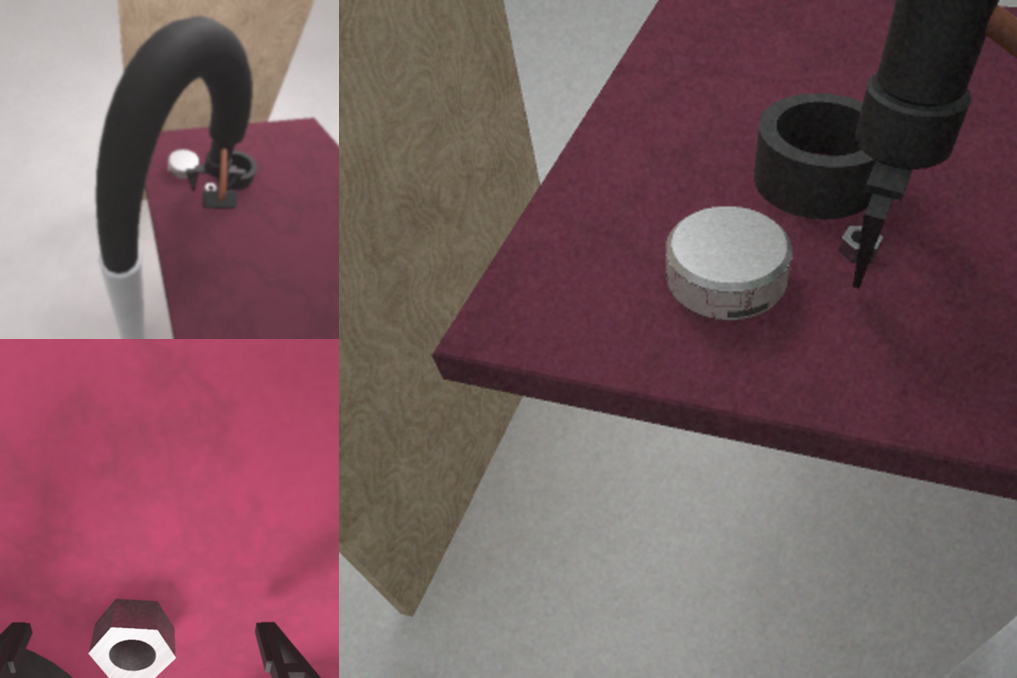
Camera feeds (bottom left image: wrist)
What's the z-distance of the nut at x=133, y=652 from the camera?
13.3 centimetres.
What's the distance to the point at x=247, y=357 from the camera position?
9.0 centimetres.
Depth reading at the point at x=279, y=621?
13.5 centimetres.
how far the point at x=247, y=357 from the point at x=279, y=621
9.5 centimetres.
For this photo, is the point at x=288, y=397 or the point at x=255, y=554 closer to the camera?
The point at x=288, y=397.
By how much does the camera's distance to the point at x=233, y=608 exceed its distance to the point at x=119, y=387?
3.9 centimetres.
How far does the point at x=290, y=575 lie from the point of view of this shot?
12.4 centimetres.
